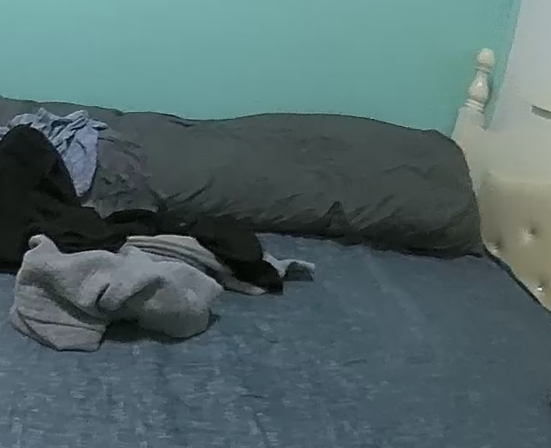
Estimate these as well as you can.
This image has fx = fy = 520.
Checking: how far is the point at x=514, y=370 from my camera right now? -> 0.912 metres
In terms of distance to the camera, which is greater: the point at x=341, y=390 or the point at x=71, y=135? -> the point at x=71, y=135
What's the range from the camera to the point at x=6, y=425? -> 0.472 metres
